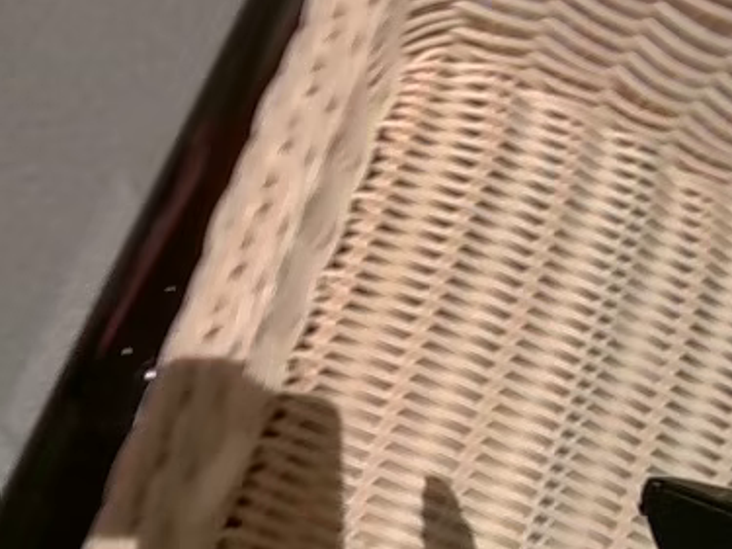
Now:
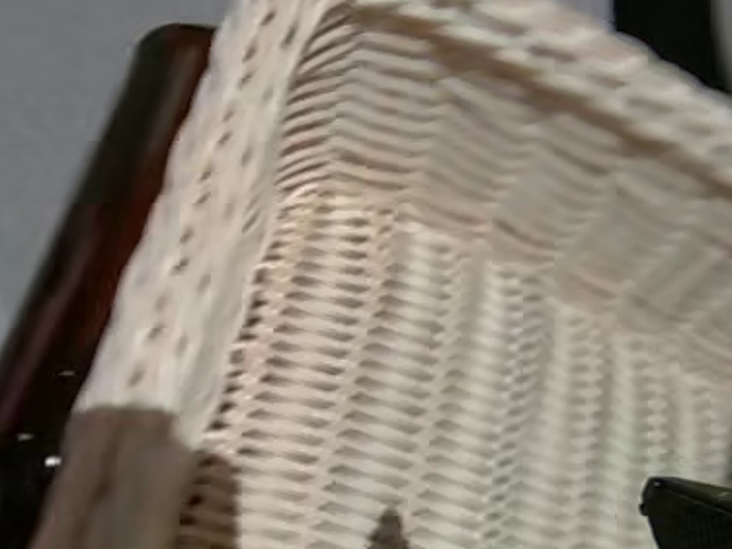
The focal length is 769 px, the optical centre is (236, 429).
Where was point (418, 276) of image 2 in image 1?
[532, 142]
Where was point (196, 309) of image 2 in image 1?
[322, 131]
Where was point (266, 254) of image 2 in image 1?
[388, 114]
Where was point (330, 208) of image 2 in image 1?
[452, 73]
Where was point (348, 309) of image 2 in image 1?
[462, 169]
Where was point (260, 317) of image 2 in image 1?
[379, 173]
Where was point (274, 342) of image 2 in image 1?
[390, 196]
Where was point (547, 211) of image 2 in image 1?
[668, 76]
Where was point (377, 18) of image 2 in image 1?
out of view
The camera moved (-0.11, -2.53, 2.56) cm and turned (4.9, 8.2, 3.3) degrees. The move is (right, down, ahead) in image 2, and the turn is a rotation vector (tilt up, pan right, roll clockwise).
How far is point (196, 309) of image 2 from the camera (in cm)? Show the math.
Same point in image 1: (322, 131)
Lens distortion: small
Without the rotation = (322, 131) rotated by (-4.9, -8.2, -3.3) degrees = (196, 204)
Disparity in y = 204 - 309 = -105 px
Pixels from centre = 204 - 429 = -225 px
Depth = (focal length * move down - pixels from centre * move ahead) / disparity = (769 * (-2.53) - (-225) * 2.56) / (-105) = (-1945.57 - (-576)) / (-105) = -1369.57 / (-105) = 13.0 cm
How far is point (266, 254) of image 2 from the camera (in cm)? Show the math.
Same point in image 1: (388, 114)
Lens distortion: small
Without the rotation = (388, 114) rotated by (-4.9, -8.2, -3.3) degrees = (258, 188)
Disparity in y = 188 - 254 = -66 px
Pixels from centre = 188 - 429 = -241 px
Depth = (focal length * move down - pixels from centre * move ahead) / disparity = (769 * (-2.53) - (-241) * 2.56) / (-66) = (-1945.57 - (-616.96)) / (-66) = -1328.61 / (-66) = 20.1 cm
